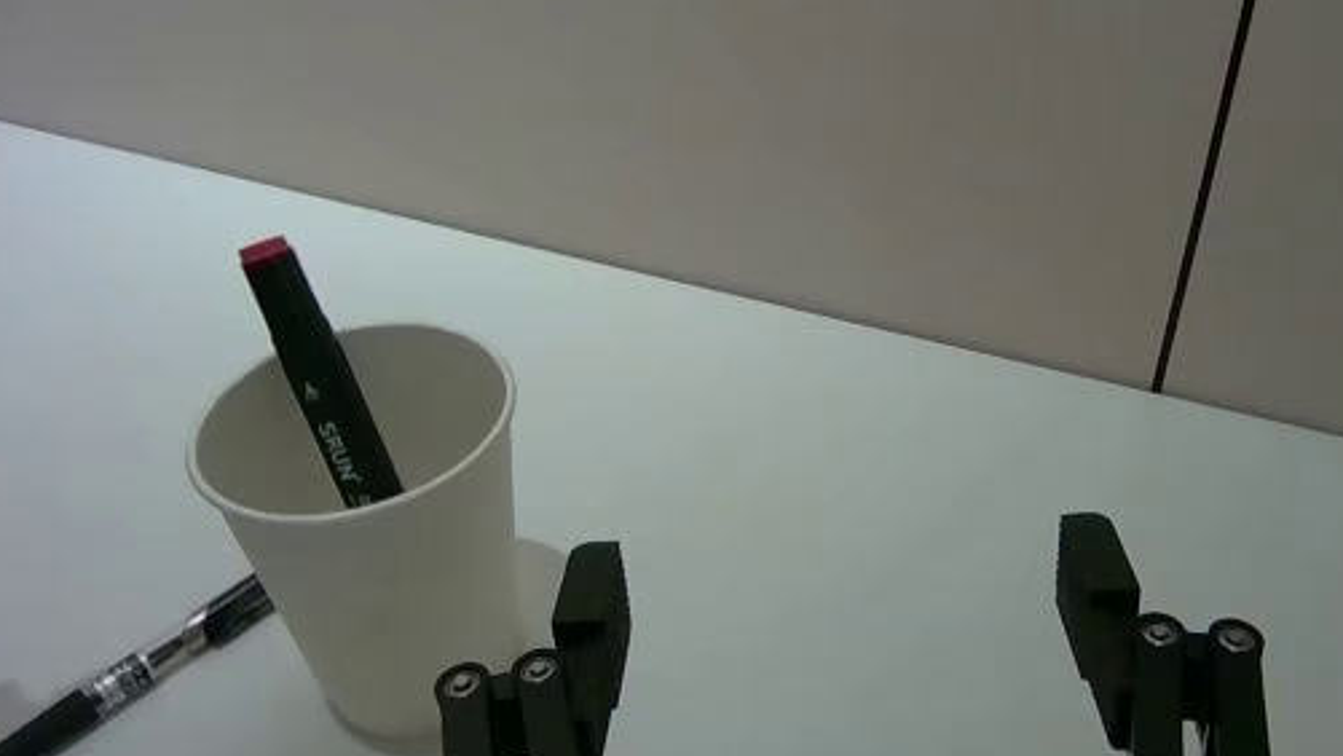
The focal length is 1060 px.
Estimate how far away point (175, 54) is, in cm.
61.3
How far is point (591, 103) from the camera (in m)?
0.529
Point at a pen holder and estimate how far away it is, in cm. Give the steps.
Pixel: (390, 591)
Edge pixels: (271, 594), (508, 447)
Apparent size = sqrt((508 - 271)^2 + (594 - 447)^2) = 279 px
True size ≈ 7.4 cm
Depth = focal length * true size / apparent size = 1060 * 7.4 / 279 = 28.1 cm
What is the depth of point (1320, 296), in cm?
44.0
